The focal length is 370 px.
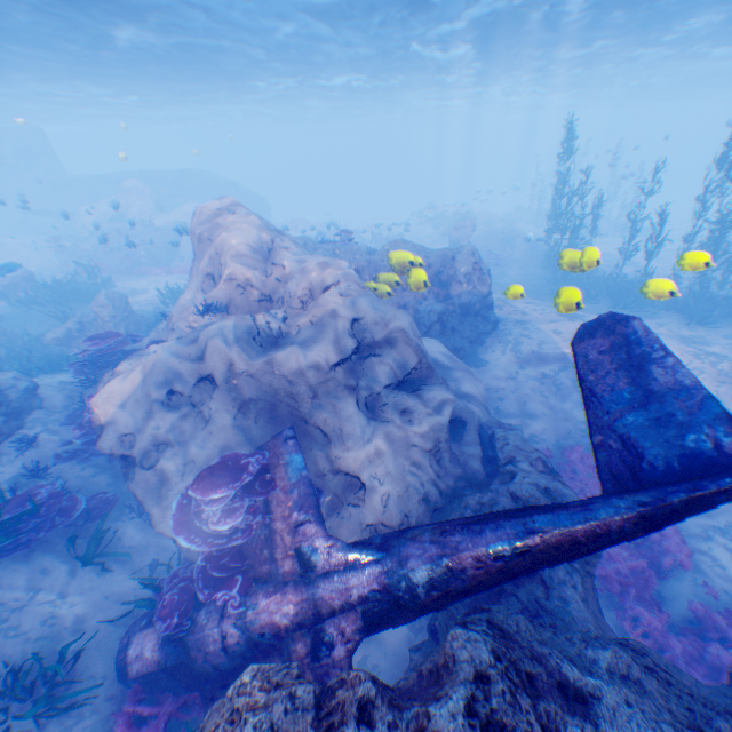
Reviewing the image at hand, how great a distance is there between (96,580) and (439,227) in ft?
120

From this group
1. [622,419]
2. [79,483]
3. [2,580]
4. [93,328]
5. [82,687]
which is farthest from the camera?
[93,328]

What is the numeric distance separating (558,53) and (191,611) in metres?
35.7

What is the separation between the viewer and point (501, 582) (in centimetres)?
443

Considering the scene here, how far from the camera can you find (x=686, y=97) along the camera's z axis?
49219 mm

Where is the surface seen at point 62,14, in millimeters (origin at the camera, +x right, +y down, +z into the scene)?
(-13210, -15300, 15922)

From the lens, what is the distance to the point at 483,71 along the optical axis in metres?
29.6

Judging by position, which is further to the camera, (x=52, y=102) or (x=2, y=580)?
(x=52, y=102)

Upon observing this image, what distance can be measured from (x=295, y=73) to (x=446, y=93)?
736 inches

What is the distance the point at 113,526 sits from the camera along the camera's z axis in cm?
846

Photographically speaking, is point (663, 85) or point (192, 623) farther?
point (663, 85)

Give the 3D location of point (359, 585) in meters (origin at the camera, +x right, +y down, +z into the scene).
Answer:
(-0.08, 2.76, 4.61)

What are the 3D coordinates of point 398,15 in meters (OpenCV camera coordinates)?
(1.56, -16.81, 17.55)

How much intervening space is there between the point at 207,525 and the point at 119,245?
93.2ft

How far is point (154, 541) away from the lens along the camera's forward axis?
335 inches

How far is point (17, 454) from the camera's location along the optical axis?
9023mm

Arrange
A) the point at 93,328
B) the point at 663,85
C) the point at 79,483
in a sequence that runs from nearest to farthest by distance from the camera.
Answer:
the point at 79,483 < the point at 93,328 < the point at 663,85

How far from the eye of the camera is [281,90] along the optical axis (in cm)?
3394

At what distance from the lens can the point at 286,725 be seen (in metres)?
3.18

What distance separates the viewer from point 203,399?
789 centimetres

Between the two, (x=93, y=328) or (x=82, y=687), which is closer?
(x=82, y=687)

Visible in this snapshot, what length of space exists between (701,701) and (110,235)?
36.3 meters

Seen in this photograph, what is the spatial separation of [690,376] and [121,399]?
397 inches
